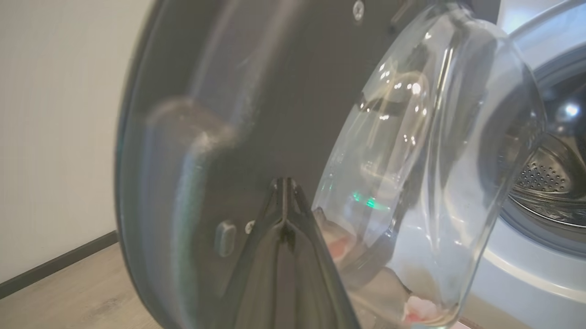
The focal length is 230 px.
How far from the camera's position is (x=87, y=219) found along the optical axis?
666 millimetres

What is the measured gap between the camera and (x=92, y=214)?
2.225 ft

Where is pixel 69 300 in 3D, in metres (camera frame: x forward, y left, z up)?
(0.548, 0.579, -0.373)

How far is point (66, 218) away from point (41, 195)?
9.5 centimetres

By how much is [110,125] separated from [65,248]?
39.0 centimetres

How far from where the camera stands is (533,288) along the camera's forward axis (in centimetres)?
38.6

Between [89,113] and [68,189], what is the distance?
22.5 cm

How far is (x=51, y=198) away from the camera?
1.918ft

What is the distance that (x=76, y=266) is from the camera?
25.09 inches

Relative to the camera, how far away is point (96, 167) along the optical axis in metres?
0.657

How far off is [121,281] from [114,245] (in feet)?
0.511

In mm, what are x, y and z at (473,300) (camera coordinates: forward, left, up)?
(475, -396, -315)

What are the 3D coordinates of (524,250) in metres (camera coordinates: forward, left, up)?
(0.393, -0.427, -0.171)

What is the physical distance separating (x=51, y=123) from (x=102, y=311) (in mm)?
491

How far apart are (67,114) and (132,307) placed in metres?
0.524

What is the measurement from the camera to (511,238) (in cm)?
40.1

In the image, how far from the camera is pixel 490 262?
1.398 feet

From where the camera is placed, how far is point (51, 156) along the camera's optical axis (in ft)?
1.839
